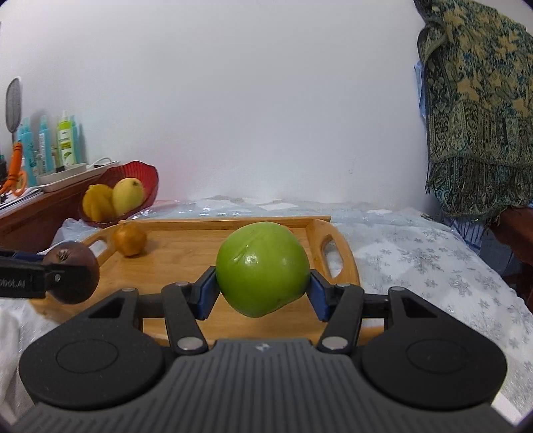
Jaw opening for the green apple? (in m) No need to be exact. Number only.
0.05
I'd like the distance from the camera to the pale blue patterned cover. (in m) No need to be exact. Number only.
0.32
